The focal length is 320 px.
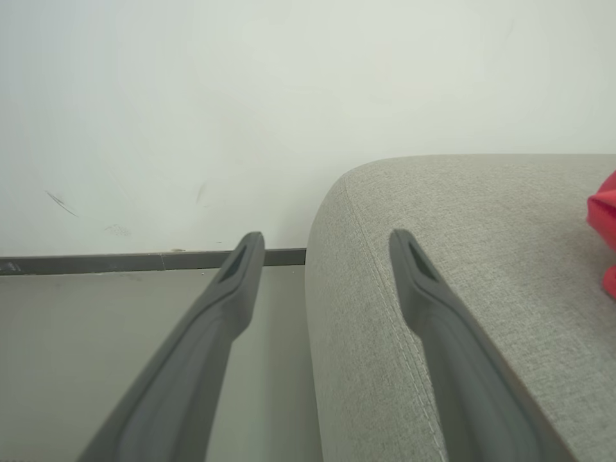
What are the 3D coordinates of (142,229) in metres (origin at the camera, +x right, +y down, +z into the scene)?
(-0.343, -0.003, 0.658)

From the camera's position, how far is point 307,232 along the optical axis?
0.702 meters

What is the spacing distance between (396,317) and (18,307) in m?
0.751

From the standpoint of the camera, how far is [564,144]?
0.611 m

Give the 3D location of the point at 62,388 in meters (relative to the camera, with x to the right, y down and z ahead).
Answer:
(-0.387, 0.248, 0.487)

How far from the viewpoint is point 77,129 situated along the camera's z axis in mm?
523

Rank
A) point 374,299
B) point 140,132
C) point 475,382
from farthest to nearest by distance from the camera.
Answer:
point 140,132
point 374,299
point 475,382

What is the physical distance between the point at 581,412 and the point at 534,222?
0.488 ft

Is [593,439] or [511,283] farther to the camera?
[511,283]

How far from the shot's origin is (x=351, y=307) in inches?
10.11

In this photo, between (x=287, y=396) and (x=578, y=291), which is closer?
(x=578, y=291)

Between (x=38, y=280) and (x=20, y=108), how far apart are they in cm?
37.2

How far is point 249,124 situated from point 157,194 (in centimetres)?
22.9

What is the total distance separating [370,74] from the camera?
1.682 ft

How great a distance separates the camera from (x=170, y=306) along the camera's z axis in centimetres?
62.2

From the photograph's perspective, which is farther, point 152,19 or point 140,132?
point 140,132

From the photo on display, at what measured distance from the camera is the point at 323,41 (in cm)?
47.7

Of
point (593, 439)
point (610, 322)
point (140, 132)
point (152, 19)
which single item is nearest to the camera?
point (593, 439)

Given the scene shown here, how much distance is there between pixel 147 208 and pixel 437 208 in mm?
559

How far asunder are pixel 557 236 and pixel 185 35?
0.518m

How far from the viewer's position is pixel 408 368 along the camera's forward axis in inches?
7.45

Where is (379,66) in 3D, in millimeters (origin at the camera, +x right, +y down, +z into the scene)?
(115, -264, 506)

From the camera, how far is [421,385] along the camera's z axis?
0.178 metres
